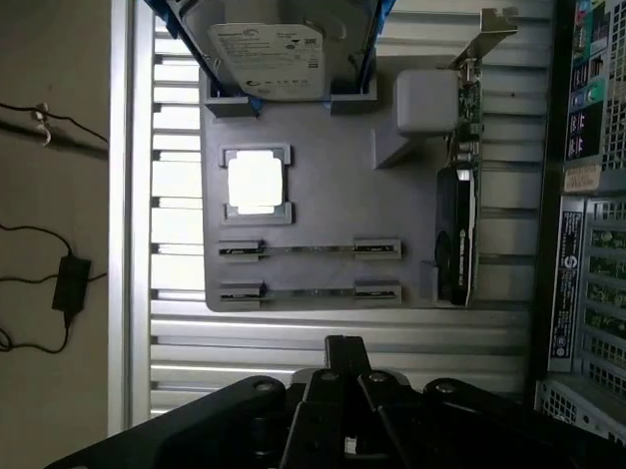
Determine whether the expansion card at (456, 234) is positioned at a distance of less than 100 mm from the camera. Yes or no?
no

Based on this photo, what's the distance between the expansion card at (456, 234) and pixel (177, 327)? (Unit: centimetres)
24.1 cm

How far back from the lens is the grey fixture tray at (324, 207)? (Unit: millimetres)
323 mm

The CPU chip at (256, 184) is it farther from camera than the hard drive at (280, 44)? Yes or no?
yes

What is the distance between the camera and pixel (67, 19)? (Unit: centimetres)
122.6 cm

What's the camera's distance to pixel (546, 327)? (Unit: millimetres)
316 mm

